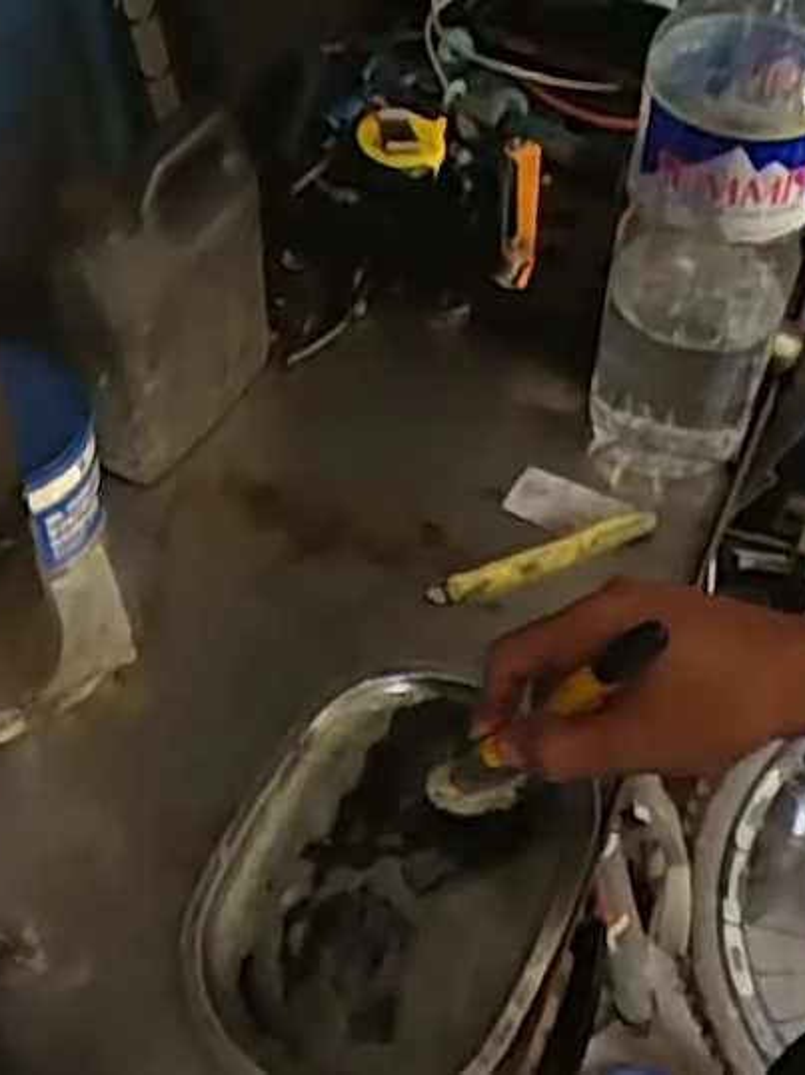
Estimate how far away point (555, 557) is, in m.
0.70
